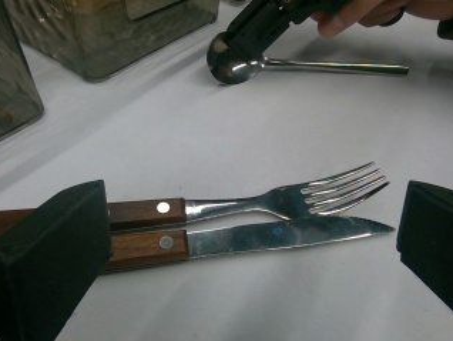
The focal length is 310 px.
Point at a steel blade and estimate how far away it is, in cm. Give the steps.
Location: (319, 230)
Opposite edges: (289, 220), (292, 247)
Size in the image = sqrt((292 - 289)**2 + (247 - 220)**2) = 27 px
Actual size ~ 1.4 cm
Distance from the camera = focal length * actual size / size in the image = 310 * 1.4 / 27 = 16.1 cm
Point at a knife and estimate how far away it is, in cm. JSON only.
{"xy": [146, 248], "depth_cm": 13.1}
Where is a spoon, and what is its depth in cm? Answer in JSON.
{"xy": [234, 70], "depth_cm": 22.6}
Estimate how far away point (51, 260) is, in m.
0.065
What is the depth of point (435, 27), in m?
0.347
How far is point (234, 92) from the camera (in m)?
0.227
